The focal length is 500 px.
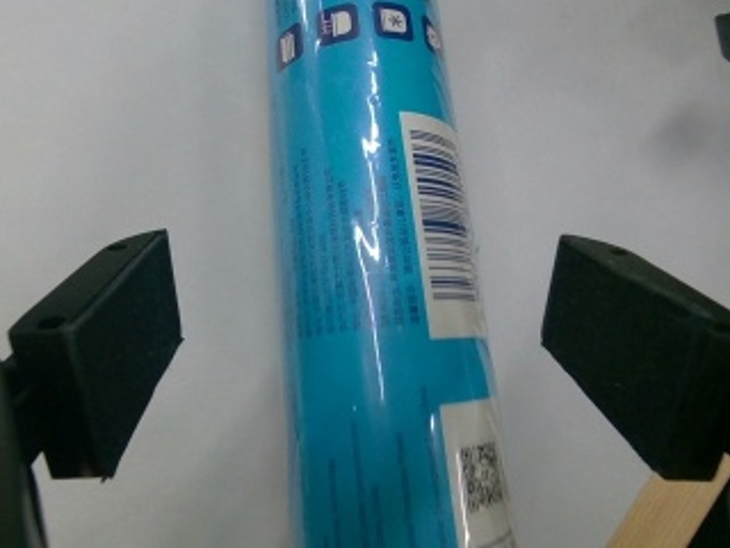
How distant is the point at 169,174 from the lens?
0.190 m

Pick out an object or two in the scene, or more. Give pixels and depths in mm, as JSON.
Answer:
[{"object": "tube", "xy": [382, 263], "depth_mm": 123}]

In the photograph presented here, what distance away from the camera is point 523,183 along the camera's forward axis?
19.8 centimetres

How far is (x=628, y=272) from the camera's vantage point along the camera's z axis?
0.085m

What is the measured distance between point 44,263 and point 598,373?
7.26 inches

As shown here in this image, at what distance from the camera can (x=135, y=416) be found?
0.082 meters

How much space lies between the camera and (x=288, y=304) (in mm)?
134

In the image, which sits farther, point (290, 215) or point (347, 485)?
point (290, 215)

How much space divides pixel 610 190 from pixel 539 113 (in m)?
0.042

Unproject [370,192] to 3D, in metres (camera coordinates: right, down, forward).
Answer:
(0.001, -0.021, 0.127)

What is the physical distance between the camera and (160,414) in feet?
0.549

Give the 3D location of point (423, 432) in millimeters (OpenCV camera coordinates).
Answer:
(13, 37, 115)

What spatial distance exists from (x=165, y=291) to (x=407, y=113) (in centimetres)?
8.0

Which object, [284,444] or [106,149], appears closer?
[284,444]

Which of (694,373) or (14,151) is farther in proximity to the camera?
(14,151)

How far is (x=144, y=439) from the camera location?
16.5cm

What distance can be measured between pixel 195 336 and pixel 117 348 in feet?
0.337

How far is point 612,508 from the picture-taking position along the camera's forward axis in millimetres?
176
